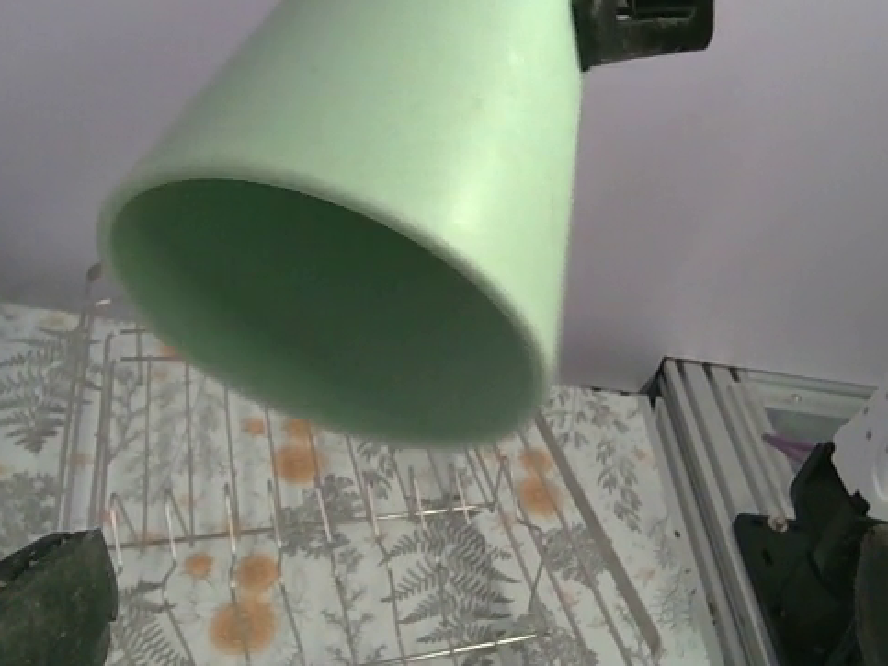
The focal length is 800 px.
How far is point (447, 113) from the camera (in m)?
0.123
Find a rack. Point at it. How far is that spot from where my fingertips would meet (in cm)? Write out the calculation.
Where the fingertips would meet: at (480, 573), depth ≈ 9.5 cm
Rack: at (372, 585), depth ≈ 55.1 cm
Forward = object depth - fingertip depth = 55.1 - 9.5 = 45.6 cm
Right of the fingertips ≈ -6.6 cm
Down from the fingertips ≈ 17.4 cm
Distance = √(forward² + right² + down²) = √(45.6² + (-6.6)² + 17.4²) = 49.3 cm
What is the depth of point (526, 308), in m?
0.121
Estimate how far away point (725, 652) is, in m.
0.558
